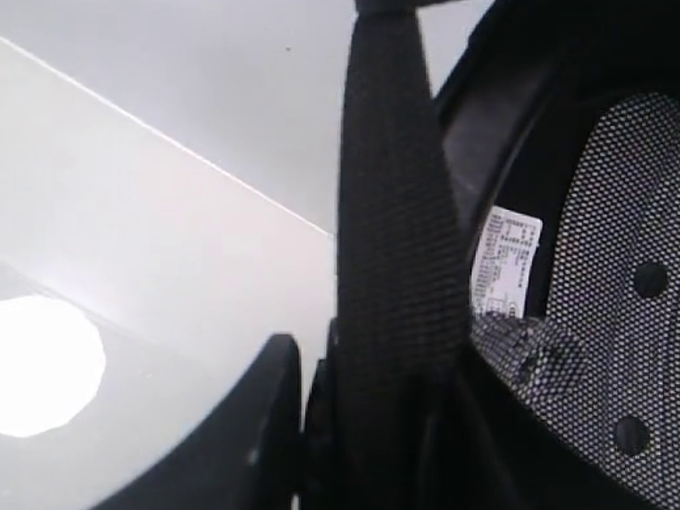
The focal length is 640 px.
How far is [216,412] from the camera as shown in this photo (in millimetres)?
90

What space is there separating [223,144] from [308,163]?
4.58 inches

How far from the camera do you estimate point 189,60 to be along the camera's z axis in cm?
69.6

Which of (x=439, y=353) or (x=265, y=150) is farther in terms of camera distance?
(x=265, y=150)

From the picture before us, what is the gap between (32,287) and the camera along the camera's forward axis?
2.386 feet

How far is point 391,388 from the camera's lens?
9.2cm

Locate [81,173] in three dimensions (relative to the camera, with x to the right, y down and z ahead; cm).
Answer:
(-29.4, -9.4, 75.1)

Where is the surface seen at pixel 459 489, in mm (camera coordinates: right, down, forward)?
(17, 32, 92)

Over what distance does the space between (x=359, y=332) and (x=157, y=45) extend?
679mm

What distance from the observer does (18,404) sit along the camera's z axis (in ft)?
2.35

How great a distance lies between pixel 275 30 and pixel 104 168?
281 millimetres

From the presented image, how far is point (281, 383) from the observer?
9.7 cm

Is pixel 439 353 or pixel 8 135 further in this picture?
pixel 8 135

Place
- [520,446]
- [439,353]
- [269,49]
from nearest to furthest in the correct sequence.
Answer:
[520,446] < [439,353] < [269,49]

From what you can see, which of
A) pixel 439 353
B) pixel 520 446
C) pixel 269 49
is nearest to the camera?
pixel 520 446

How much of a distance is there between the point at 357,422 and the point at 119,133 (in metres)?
0.74

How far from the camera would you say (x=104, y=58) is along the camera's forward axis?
0.75 metres

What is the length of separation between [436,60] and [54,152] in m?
0.46

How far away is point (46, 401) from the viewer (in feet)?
2.36

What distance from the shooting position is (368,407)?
9.2 centimetres

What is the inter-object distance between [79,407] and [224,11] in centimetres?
44.3

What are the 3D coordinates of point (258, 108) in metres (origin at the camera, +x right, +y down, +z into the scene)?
(-0.090, -0.163, 0.711)

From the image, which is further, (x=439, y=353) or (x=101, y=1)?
(x=101, y=1)
